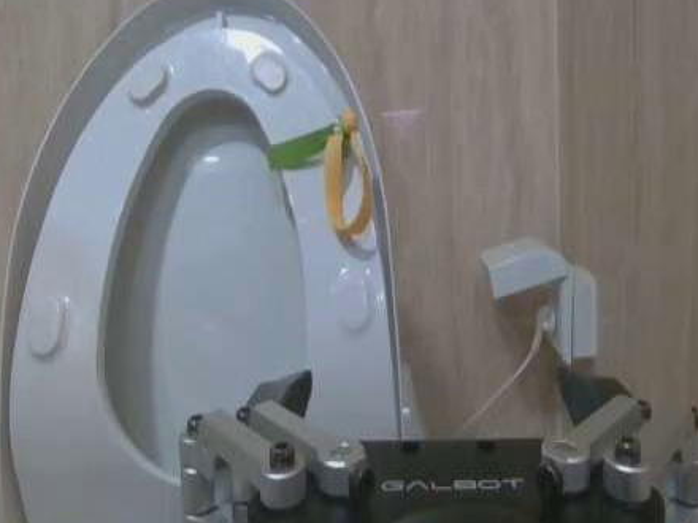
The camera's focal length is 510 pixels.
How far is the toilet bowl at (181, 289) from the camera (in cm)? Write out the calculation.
Real size ≈ 40.2 cm
Edges: (3, 315), (391, 260)
Size in the image = √((391 − 3)² + (315 − 260)²) = 392 px
Depth = focal length × real size ÷ size in the image = 510 × 40.2 ÷ 392 = 52.3 cm
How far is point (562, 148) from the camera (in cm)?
85.0
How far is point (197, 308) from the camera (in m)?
0.563
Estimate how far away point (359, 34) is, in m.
0.836
